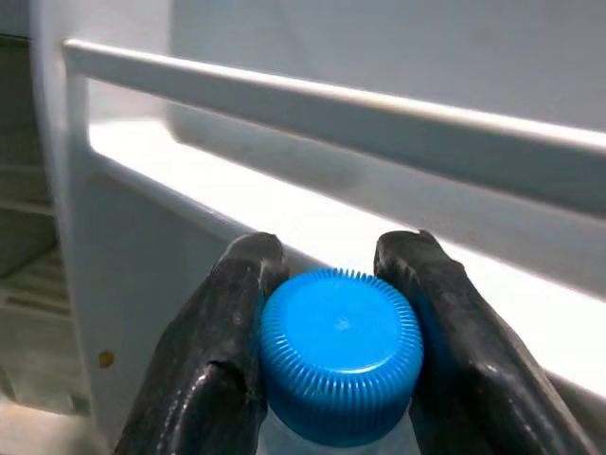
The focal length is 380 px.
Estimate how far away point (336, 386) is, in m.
0.059
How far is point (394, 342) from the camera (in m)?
0.065
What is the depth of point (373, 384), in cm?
6.0
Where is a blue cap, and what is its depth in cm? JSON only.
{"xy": [340, 352], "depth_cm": 6.3}
